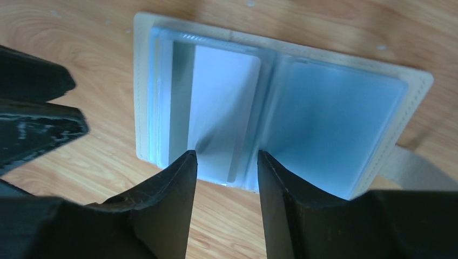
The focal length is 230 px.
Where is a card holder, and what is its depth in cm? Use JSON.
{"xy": [241, 93], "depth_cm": 13.7}
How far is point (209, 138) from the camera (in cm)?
15.5
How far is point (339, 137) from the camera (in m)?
0.13
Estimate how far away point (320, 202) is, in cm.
6.7
